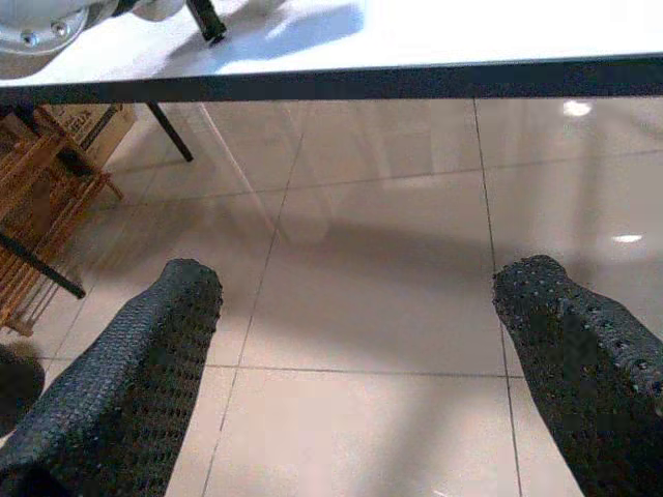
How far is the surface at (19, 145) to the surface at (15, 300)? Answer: ~43.2 cm
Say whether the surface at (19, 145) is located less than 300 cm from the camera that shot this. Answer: yes
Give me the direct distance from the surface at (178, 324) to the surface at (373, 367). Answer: ~77.3 cm
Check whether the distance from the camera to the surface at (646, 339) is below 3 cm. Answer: no
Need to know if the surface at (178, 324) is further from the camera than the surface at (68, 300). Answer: no
